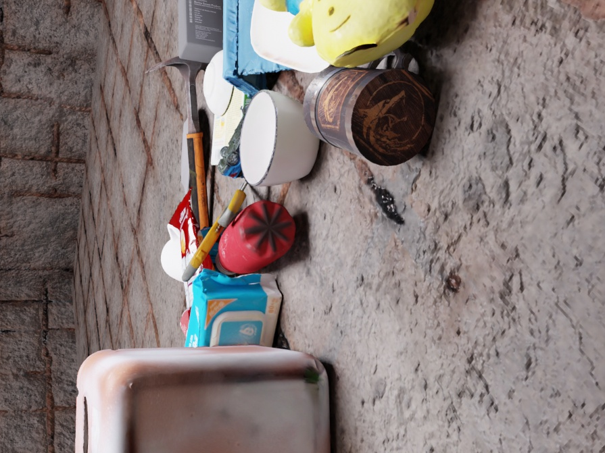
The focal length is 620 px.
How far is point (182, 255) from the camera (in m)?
0.919
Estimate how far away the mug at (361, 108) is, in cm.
56.2
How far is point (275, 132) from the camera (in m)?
0.718
